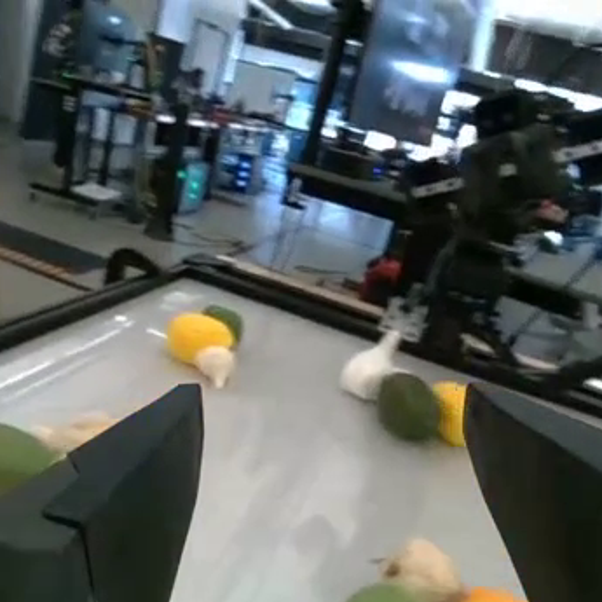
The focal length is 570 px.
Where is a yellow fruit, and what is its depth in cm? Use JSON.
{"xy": [199, 332], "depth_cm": 53.8}
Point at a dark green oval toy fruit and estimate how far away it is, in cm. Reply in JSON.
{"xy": [405, 398], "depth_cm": 50.6}
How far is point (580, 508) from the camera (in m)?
0.07
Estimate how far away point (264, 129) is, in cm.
491.7
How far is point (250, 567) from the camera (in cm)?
32.7
